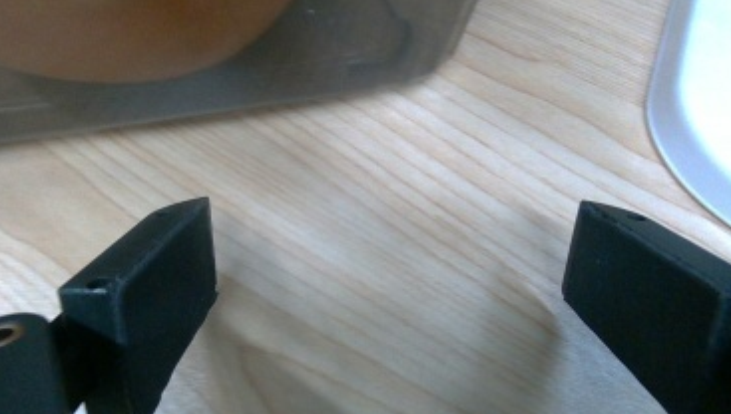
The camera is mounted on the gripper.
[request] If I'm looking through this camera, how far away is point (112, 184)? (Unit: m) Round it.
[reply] 0.11 m
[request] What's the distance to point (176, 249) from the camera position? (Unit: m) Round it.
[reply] 0.07 m
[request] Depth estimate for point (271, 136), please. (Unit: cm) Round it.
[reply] 13 cm
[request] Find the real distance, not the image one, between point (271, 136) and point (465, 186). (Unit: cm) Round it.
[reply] 6 cm
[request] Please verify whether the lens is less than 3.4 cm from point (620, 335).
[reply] no
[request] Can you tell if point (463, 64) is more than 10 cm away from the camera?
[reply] yes
